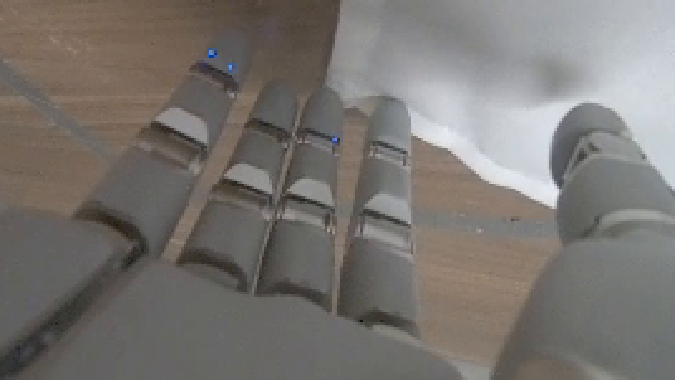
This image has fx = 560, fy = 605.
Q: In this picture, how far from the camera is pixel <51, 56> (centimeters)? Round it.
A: 24
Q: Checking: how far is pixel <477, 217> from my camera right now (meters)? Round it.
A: 0.25
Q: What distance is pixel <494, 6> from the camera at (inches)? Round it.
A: 6
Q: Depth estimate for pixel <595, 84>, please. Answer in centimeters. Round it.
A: 16
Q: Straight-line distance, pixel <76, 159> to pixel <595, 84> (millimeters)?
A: 307
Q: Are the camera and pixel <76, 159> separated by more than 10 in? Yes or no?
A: yes
